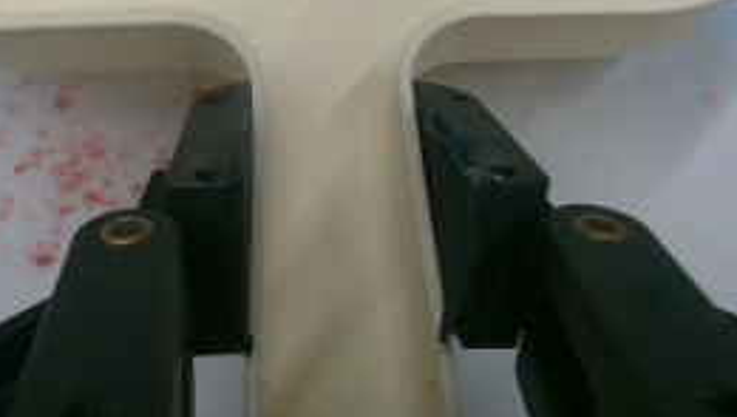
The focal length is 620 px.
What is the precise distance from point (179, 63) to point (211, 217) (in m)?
0.05

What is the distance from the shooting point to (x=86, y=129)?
13.3 cm

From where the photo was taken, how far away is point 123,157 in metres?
0.13

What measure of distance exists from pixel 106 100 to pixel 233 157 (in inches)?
2.95

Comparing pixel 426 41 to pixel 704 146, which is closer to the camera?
pixel 426 41

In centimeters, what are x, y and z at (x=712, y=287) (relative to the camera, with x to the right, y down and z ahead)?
(7.0, 1.6, 13.5)

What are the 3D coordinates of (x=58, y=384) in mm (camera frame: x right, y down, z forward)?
(-25, 14, 47)

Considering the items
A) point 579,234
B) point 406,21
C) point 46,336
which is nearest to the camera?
point 46,336

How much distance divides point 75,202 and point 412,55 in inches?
3.21

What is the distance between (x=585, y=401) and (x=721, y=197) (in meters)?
0.09

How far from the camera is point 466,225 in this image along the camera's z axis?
7.7 centimetres

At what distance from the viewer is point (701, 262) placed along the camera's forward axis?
0.14 m

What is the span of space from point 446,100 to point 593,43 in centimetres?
3.4

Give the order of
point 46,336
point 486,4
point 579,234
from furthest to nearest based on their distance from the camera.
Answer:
point 486,4, point 579,234, point 46,336

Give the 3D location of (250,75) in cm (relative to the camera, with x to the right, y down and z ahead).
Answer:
(-1.9, -2.2, 9.8)

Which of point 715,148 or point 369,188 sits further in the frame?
point 715,148

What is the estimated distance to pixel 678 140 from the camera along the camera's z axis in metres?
0.14

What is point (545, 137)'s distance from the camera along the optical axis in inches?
5.45

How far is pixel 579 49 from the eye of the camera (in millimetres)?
114

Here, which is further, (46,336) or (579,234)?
(579,234)

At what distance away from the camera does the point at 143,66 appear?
108 millimetres

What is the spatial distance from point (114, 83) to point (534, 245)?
0.10 metres

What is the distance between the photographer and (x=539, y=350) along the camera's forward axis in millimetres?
74
